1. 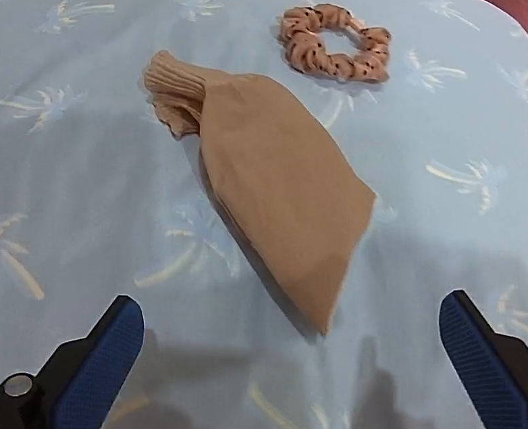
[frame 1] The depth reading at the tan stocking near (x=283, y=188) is 6.8 inches.
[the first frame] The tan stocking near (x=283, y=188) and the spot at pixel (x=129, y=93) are 4.3 inches apart.
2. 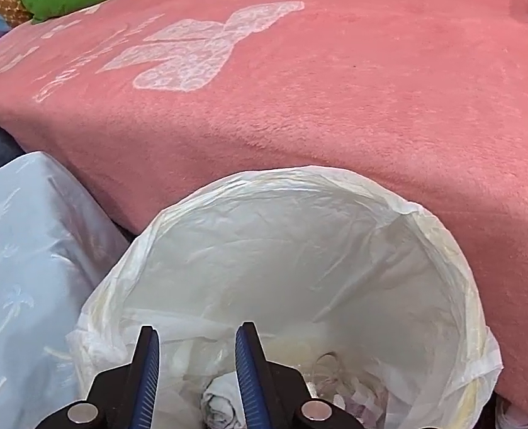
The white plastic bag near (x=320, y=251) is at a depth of 12.9 inches.
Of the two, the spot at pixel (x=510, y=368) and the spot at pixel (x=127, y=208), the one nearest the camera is the spot at pixel (x=510, y=368).
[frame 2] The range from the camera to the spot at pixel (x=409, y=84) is 12.4 inches.
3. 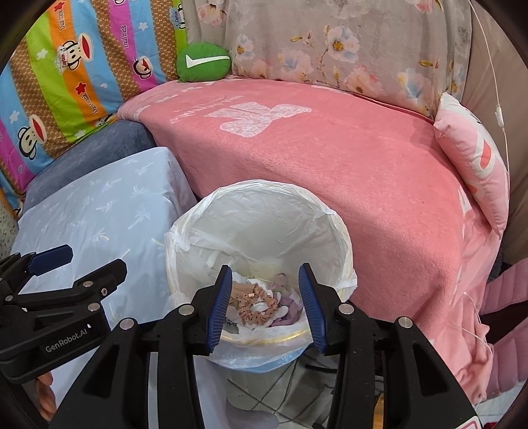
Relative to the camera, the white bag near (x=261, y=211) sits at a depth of 14.5 inches.
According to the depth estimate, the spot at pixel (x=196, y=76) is 37.8 inches from the camera.
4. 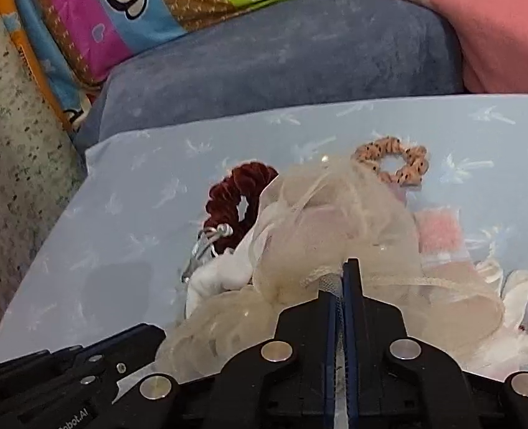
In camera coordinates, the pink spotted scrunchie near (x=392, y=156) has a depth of 13.0 inches.
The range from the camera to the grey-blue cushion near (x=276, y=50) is 25.8 inches.
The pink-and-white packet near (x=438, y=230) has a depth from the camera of 10.2 inches.
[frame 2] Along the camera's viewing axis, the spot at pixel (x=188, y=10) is 23.9 inches out.
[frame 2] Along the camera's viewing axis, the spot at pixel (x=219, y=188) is 11.5 inches out.
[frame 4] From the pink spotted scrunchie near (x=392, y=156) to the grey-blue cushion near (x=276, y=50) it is 16.5 inches.
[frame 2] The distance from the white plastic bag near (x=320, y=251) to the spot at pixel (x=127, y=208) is 12.0 inches.
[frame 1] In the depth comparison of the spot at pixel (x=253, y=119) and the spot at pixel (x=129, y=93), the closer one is the spot at pixel (x=253, y=119).
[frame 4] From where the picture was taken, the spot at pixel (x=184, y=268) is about 12.6 inches away.
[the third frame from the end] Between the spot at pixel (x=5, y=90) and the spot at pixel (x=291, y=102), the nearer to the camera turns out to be the spot at pixel (x=291, y=102).
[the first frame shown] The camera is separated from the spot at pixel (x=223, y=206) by 6.9 inches.
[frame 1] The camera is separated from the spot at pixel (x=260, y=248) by 6.5 inches.
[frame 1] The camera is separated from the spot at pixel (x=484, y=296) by 7.4 inches.
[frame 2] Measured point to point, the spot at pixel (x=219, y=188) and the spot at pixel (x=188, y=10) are 18.5 inches apart.
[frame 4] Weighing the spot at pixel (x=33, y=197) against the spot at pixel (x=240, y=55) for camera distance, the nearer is the spot at pixel (x=240, y=55).
